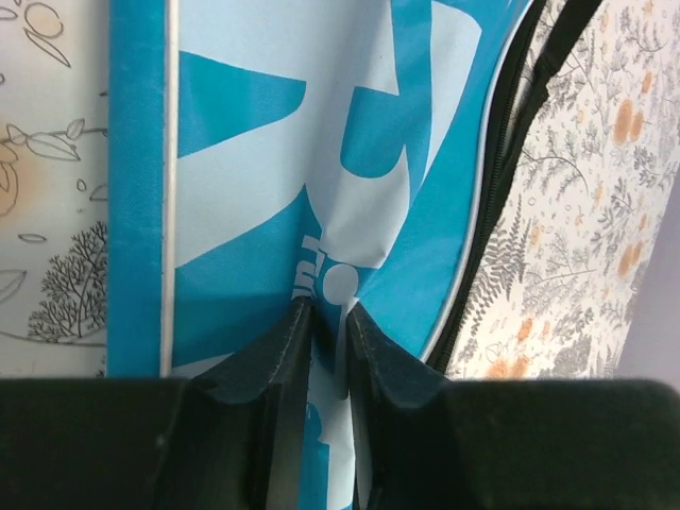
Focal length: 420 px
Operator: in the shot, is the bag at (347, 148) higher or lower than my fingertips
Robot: In the shot, the bag at (347, 148) appears higher than the fingertips.
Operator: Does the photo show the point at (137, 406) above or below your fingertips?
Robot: In the photo, the point at (137, 406) is below the fingertips.
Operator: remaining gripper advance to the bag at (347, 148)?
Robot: 0.030 metres or so.
